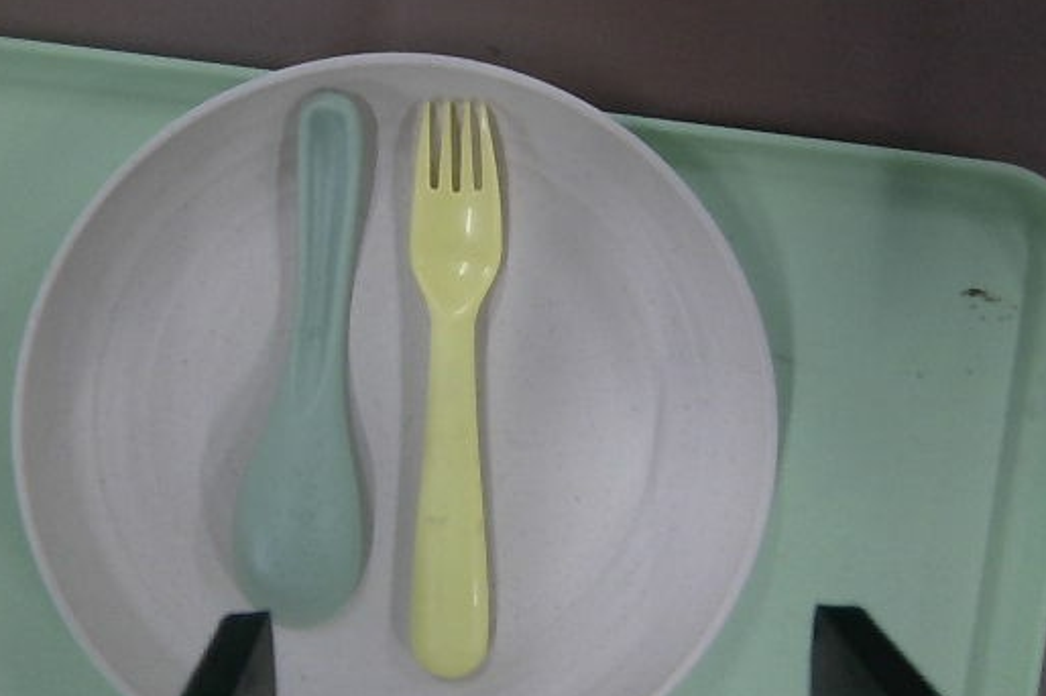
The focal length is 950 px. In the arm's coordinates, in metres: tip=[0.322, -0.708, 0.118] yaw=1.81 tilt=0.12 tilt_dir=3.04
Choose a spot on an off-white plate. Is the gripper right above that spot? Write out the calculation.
Off-white plate: pixel (627, 420)
Going straight down, the gripper lands at: (498, 506)
Error right in the image ≈ 0.038 m
Error up in the image ≈ 0.024 m
Image right, in the arm's axes = (cos(yaw), sin(yaw)) = (cos(1.81), sin(1.81)) = (-0.237, 0.972)
Image up, in the arm's axes = (-sin(yaw), cos(yaw)) = (-0.972, -0.237)
Move = error right · image right + error up · image up = 0.038 · (-0.237, 0.972) + 0.024 · (-0.972, -0.237) = (-0.032, 0.031) m
New position = tip + move = (0.322, -0.708) + (-0.032, 0.031) = (0.290, -0.677) m
Distance to move = √((-0.032)² + 0.031²) = 0.045 m
Lined up (within 0.02 m)? 0.045 ≥ 0.02, so no
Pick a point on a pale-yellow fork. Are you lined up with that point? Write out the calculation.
Pale-yellow fork: pixel (458, 399)
Going straight down, the gripper lands at: (498, 506)
Error right in the image ≈ -0.011 m
Error up in the image ≈ 0.031 m
Image right, in the arm's axes = (cos(yaw), sin(yaw)) = (cos(1.81), sin(1.81)) = (-0.237, 0.972)
Image up, in the arm's axes = (-sin(yaw), cos(yaw)) = (-0.972, -0.237)
Move = error right · image right + error up · image up = -0.011 · (-0.237, 0.972) + 0.031 · (-0.972, -0.237) = (-0.028, -0.018) m
New position = tip + move = (0.322, -0.708) + (-0.028, -0.018) = (0.294, -0.726) m
Distance to move = √((-0.028)² + (-0.018)²) = 0.033 m
Lined up (within 0.02 m)? 0.033 ≥ 0.02, so no
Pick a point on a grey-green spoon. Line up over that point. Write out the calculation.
Grey-green spoon: pixel (312, 420)
Going straight down, the gripper lands at: (498, 506)
Error right in the image ≈ -0.052 m
Error up in the image ≈ 0.027 m
Image right, in the arm's axes = (cos(yaw), sin(yaw)) = (cos(1.81), sin(1.81)) = (-0.237, 0.972)
Image up, in the arm's axes = (-sin(yaw), cos(yaw)) = (-0.972, -0.237)
Move = error right · image right + error up · image up = -0.052 · (-0.237, 0.972) + 0.027 · (-0.972, -0.237) = (-0.014, -0.057) m
New position = tip + move = (0.322, -0.708) + (-0.014, -0.057) = (0.308, -0.765) m
Distance to move = √((-0.014)² + (-0.057)²) = 0.059 m
Lined up before the move (within 0.02 m)? 0.059 ≥ 0.02, so no
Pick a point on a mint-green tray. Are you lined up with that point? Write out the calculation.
Mint-green tray: pixel (914, 318)
Going straight down, the gripper lands at: (498, 506)
Error right in the image ≈ 0.124 m
Error up in the image ≈ 0.051 m
Image right, in the arm's axes = (cos(yaw), sin(yaw)) = (cos(1.81), sin(1.81)) = (-0.237, 0.972)
Image up, in the arm's axes = (-sin(yaw), cos(yaw)) = (-0.972, -0.237)
Move = error right · image right + error up · image up = 0.124 · (-0.237, 0.972) + 0.051 · (-0.972, -0.237) = (-0.079, 0.108) m
New position = tip + move = (0.322, -0.708) + (-0.079, 0.108) = (0.243, -0.600) m
Distance to move = √((-0.079)² + 0.108²) = 0.134 m
Lined up (within 0.02 m)? 0.134 ≥ 0.02, so no
